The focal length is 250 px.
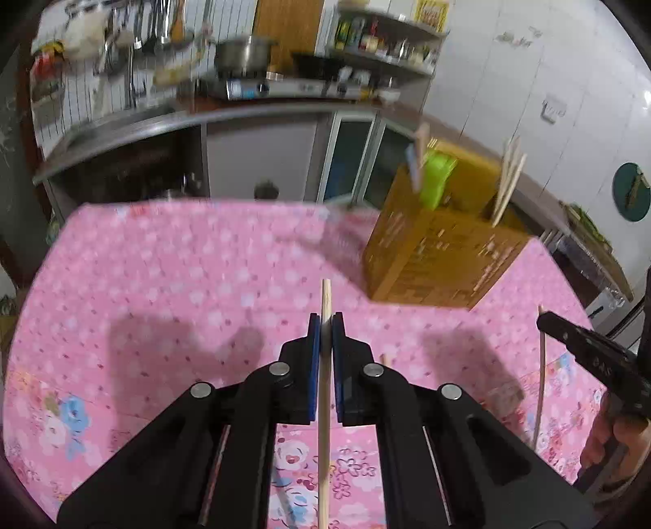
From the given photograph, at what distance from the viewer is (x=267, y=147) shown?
975 mm

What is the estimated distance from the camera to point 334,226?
34.4 centimetres

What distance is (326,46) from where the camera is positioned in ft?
3.98

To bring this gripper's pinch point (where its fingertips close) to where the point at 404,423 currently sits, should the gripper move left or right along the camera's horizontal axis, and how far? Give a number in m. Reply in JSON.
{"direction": "right", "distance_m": 0.021}

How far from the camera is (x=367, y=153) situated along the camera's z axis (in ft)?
4.37

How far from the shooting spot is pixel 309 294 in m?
0.26

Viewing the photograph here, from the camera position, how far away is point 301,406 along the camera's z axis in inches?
2.62

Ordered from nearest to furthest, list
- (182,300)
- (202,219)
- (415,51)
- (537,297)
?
(182,300), (202,219), (537,297), (415,51)

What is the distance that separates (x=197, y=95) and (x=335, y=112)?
661 millimetres

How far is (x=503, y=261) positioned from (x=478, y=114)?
5.099 ft

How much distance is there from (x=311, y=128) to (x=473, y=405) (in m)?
1.20

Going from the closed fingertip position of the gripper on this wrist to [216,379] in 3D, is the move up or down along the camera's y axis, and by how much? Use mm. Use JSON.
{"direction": "down", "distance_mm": 65}

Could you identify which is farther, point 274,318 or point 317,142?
point 317,142

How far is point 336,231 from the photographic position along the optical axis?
337mm

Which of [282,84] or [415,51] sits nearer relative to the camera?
[282,84]

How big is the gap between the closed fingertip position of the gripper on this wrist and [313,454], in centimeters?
11.8

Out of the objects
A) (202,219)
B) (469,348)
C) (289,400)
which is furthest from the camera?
(202,219)

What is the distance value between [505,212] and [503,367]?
0.19m

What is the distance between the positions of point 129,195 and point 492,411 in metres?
1.22

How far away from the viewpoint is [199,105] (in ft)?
2.43

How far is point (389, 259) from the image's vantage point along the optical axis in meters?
0.24

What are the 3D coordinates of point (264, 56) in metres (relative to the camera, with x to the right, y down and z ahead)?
(-0.250, -0.833, 0.760)

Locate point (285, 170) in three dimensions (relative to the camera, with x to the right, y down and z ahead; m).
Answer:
(-0.192, -0.426, 1.140)

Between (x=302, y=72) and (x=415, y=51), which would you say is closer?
(x=302, y=72)

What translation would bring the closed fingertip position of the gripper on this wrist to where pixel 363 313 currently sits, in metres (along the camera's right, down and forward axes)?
(0.040, 0.021, 0.127)

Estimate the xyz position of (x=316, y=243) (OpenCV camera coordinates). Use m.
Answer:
(-0.011, -0.020, 0.315)

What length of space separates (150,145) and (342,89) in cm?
88.0
